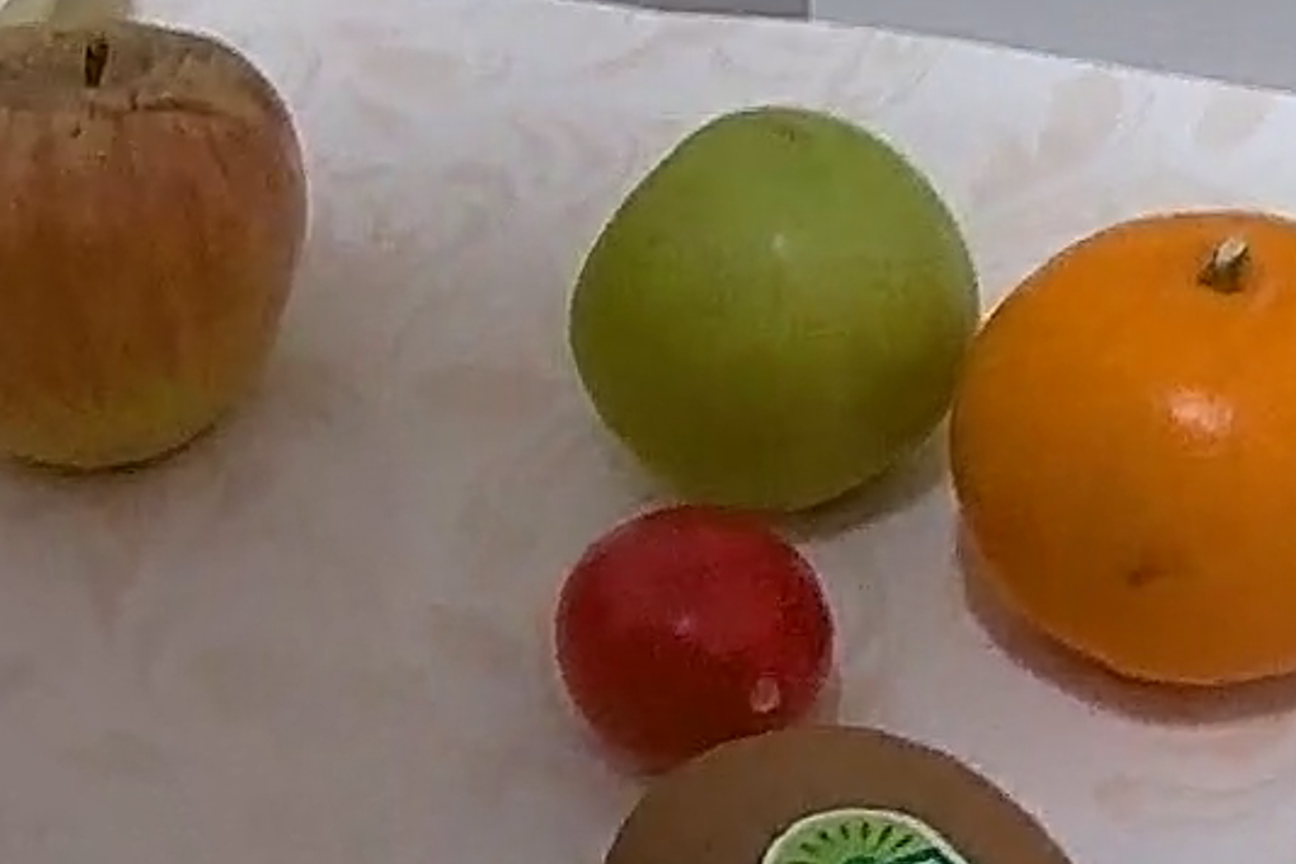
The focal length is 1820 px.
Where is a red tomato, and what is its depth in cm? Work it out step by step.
Position in the image: (685, 615)
Edges: (562, 673), (817, 585)
Size in the image = √((817 − 562)² + (673 − 585)²) = 270 px
Physical size ≈ 3.1 cm
Distance from the camera = focal length × physical size ÷ size in the image = 1820 × 3.1 ÷ 270 = 20.9 cm
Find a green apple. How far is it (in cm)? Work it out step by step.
Position in the image: (780, 297)
Edges: (636, 455), (919, 172)
Size in the image = √((919 − 636)² + (455 − 172)²) = 400 px
Physical size ≈ 5.2 cm
Distance from the camera = focal length × physical size ÷ size in the image = 1820 × 5.2 ÷ 400 = 23.7 cm
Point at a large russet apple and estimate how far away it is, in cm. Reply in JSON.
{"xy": [78, 209], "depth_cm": 22.3}
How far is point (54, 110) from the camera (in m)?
0.226
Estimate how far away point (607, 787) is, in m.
0.212
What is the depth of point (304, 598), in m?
0.238
